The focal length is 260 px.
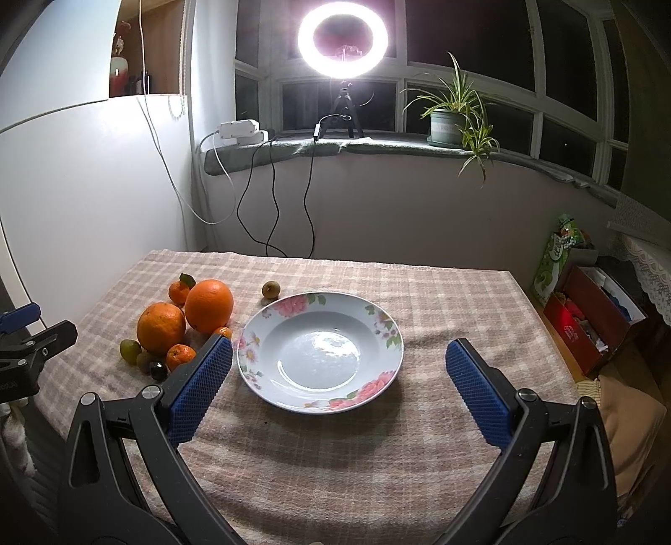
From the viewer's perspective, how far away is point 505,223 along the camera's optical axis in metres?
0.672

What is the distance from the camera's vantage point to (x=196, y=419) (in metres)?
0.069

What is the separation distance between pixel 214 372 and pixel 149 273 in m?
0.489

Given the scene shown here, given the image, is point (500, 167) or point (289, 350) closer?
point (289, 350)

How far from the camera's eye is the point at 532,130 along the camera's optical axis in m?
1.076

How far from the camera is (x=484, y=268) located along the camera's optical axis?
75.4cm

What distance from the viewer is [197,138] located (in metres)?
0.665

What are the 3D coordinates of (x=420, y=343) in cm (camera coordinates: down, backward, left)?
(9.8, -30.2, -10.4)

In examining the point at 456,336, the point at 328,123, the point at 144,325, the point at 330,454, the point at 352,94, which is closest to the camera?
the point at 330,454

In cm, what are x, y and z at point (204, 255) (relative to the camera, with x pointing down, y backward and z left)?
(-2.0, -49.7, 28.1)

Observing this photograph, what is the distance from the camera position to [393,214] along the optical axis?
703 mm

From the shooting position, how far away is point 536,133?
106.8cm

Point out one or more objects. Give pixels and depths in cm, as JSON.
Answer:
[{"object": "empty flowered plate", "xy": [368, 335], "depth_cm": 29.7}]

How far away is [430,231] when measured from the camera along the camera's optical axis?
2.350ft

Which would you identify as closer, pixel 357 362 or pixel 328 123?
pixel 357 362

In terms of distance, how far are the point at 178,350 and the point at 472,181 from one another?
29.68 inches

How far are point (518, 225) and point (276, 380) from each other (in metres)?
0.802

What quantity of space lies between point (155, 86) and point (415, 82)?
1209 millimetres
